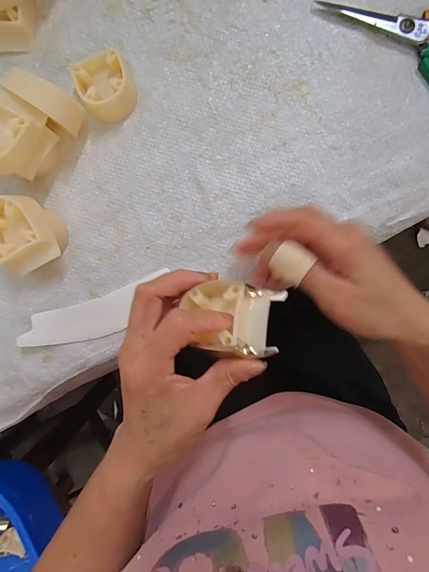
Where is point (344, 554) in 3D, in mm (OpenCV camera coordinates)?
(72, 148, 178)

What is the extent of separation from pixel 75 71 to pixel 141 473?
0.32m

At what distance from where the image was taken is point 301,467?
0.779ft

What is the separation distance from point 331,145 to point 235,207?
97 millimetres

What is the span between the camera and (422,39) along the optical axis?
25.2 cm

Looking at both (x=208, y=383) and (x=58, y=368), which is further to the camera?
(x=58, y=368)

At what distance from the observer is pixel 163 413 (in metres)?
0.19

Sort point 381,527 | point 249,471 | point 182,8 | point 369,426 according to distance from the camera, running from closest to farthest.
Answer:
point 381,527 < point 249,471 < point 182,8 < point 369,426

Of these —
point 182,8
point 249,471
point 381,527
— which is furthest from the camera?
point 182,8

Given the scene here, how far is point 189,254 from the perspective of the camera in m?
0.28

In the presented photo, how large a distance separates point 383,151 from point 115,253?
9.68 inches

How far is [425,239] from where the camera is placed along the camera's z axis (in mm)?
914

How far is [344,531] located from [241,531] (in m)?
0.06

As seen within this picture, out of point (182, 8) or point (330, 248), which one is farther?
point (182, 8)

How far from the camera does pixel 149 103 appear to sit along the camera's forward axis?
281 millimetres

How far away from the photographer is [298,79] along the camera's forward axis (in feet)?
0.88

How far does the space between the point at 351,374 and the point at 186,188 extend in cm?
28.4

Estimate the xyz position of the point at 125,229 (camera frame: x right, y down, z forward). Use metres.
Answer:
(-0.080, -0.052, 0.285)

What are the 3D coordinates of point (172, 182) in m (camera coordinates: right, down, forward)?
(-0.037, -0.093, 0.282)

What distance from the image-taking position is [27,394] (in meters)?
0.30

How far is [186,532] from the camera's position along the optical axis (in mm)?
226

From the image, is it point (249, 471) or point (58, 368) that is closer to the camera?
point (249, 471)

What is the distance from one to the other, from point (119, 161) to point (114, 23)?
12.6cm
